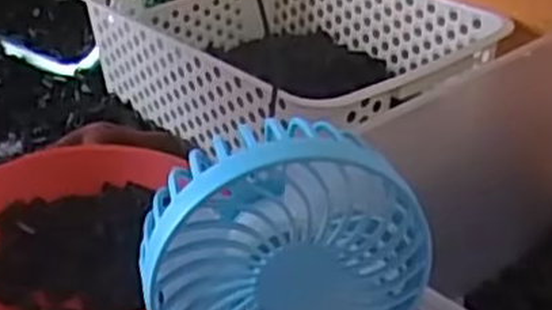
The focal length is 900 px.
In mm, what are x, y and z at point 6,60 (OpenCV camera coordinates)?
(-257, -90, 855)

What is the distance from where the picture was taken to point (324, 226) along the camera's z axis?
1.127 feet

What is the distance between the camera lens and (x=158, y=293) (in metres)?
0.306

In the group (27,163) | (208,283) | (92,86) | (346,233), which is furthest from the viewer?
(92,86)

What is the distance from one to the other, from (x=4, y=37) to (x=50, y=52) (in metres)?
0.075

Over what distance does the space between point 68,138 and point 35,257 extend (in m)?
0.141

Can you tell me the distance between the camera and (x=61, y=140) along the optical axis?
2.298 ft

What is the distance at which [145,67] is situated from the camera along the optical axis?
69.0 cm

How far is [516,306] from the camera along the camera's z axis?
0.540 metres

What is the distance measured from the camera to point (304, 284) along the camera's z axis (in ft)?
1.123

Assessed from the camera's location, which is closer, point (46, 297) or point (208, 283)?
point (208, 283)

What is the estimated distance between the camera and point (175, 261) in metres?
0.306

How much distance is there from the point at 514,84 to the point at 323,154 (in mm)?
336

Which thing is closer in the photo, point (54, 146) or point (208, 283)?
point (208, 283)

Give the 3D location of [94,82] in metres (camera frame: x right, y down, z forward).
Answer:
(-0.159, -0.063, 0.787)

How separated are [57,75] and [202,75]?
9.17 inches

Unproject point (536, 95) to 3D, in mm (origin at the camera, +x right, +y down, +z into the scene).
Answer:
(171, -39, 596)

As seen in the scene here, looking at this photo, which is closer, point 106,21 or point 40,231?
point 40,231

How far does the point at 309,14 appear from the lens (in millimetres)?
821

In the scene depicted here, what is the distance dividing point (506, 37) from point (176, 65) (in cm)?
23.8

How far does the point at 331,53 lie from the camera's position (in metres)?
0.745

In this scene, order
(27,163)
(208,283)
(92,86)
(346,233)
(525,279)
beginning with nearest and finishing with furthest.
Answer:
1. (208,283)
2. (346,233)
3. (525,279)
4. (27,163)
5. (92,86)

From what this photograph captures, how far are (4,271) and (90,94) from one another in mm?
228
